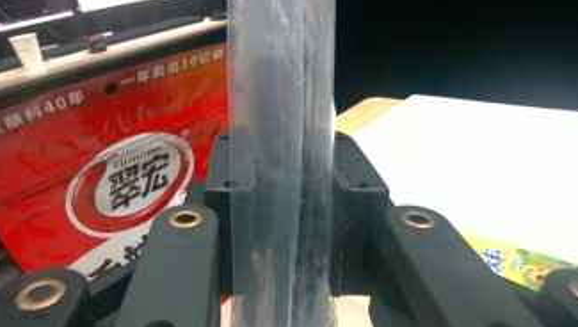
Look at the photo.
Q: What depth does the camera see the bag near column 283, row 143 at?
A: 7.7 cm, roughly.
Q: How far is the red banner near column 100, row 151 from where the picture was taken?
A: 20.8 cm from the camera.
Q: how far apart pixel column 8, row 80 and pixel column 424, row 253
A: Best guess: 131.9 cm.
Q: Give me the range from the camera to pixel column 52, row 182.
A: 19.5 cm, roughly.
